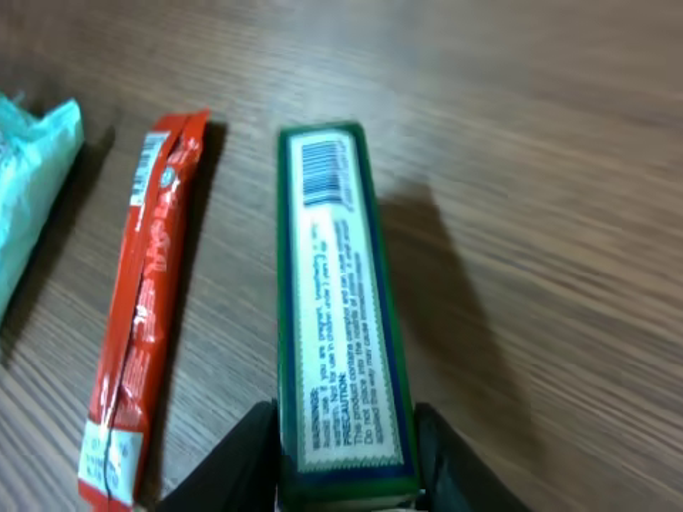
Operator: How far from point x=510, y=60 is the green box seen at x=327, y=313? Write "n/a" for anything that's not in the picture.
Robot: Close to 10.4 centimeters.
Operator: depth from camera for point x=259, y=205
Robot: 17.0 centimeters or so.
Operator: Find a barcode. Give the pixel, then the depth in centimeters. Write "n/a" for anything that's not in the picture.
Robot: x=322, y=171, 10.7 centimeters
Operator: Does the photo show a red stick packet? Reply YES or NO.
Robot: YES
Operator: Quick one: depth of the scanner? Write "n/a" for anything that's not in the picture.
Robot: n/a
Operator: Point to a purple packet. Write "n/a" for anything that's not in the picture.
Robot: n/a
